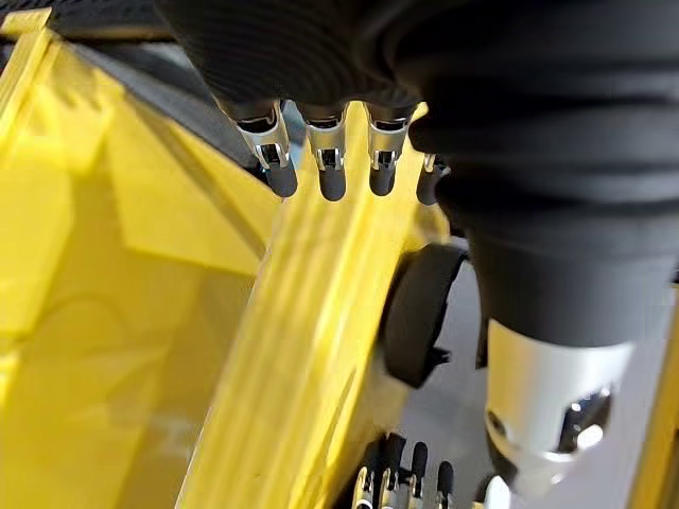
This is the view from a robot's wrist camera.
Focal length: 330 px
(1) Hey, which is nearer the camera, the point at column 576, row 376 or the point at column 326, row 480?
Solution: the point at column 576, row 376
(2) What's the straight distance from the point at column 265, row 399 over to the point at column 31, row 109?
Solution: ~16.3 in
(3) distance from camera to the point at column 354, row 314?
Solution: ~7.8 in
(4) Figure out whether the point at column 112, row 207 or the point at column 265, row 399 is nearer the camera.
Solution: the point at column 265, row 399
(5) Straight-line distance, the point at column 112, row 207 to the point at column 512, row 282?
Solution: ~19.6 in
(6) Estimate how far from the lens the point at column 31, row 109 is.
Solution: ~13.8 in
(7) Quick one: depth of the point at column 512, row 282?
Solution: ~2.4 in
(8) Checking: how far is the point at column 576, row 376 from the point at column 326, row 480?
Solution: ~7.7 in
